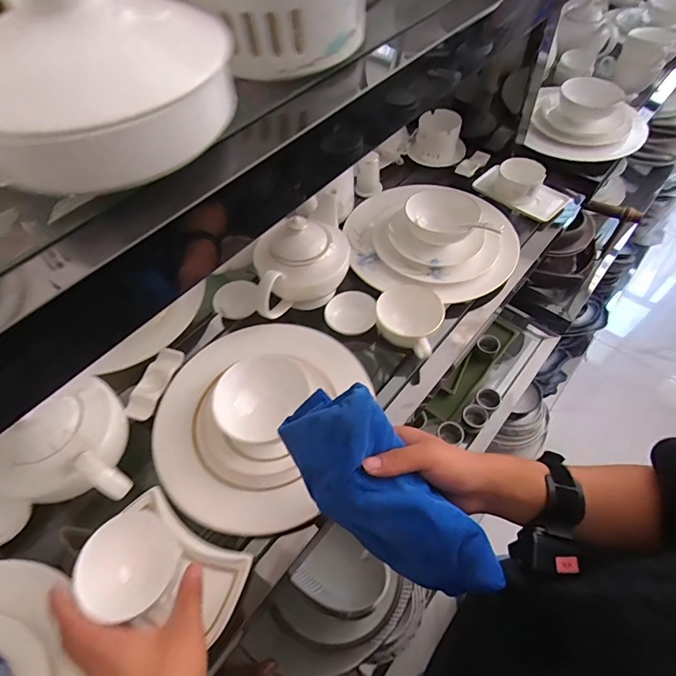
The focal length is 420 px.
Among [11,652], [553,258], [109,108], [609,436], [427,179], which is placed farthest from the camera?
[609,436]

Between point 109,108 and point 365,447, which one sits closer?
point 109,108

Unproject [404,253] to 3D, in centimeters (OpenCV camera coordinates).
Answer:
(10.0, -12.6, 63.5)

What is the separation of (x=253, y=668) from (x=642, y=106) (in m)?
1.445

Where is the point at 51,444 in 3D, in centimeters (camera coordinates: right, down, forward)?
(-28.7, 10.7, 42.3)

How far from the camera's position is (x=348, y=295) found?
1.978ft

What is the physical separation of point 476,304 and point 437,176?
12.40 inches

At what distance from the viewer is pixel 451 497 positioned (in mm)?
363

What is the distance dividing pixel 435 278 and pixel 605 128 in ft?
1.850

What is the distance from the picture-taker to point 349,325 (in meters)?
0.584

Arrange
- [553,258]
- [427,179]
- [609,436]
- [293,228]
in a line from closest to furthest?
[293,228] < [427,179] < [553,258] < [609,436]

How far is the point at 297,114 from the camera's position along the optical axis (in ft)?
1.005

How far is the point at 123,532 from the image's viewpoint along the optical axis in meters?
0.409

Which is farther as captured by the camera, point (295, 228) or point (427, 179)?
point (427, 179)

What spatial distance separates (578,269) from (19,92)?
3.941 feet

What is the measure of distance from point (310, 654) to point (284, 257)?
0.576 metres

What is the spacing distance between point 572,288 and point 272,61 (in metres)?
1.086

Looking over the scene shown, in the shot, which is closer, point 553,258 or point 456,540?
point 456,540

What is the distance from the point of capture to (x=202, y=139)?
0.245 meters

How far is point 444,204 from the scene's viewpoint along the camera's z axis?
0.657 metres

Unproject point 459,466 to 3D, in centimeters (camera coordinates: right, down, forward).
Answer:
(10.1, 10.7, 35.2)

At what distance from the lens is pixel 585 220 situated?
1.062m

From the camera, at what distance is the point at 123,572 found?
15.75 inches
